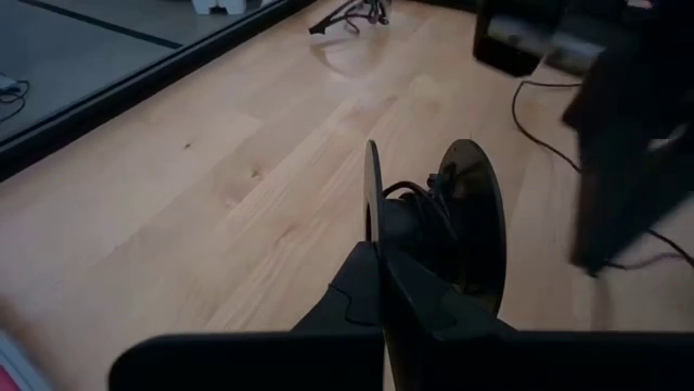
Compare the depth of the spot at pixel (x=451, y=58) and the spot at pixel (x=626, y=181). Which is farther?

the spot at pixel (x=451, y=58)

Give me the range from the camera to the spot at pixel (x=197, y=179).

27.0 cm

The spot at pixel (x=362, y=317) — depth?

6.2 cm

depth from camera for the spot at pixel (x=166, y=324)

19.5 cm

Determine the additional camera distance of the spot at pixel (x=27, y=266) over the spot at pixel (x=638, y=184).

8.7 cm

